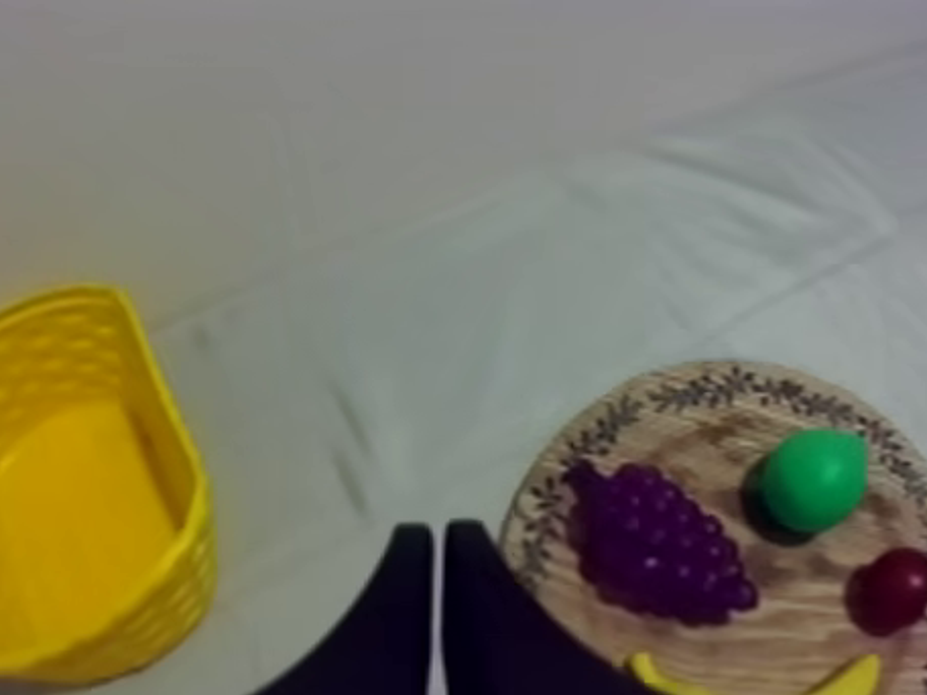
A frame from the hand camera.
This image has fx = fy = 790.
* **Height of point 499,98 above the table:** 8.8 cm
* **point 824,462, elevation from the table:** 6.1 cm
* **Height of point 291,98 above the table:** 14.8 cm
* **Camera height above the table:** 46.3 cm
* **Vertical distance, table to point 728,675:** 0.0 cm
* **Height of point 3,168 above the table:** 18.4 cm
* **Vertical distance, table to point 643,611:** 0.0 cm
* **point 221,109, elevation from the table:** 16.0 cm
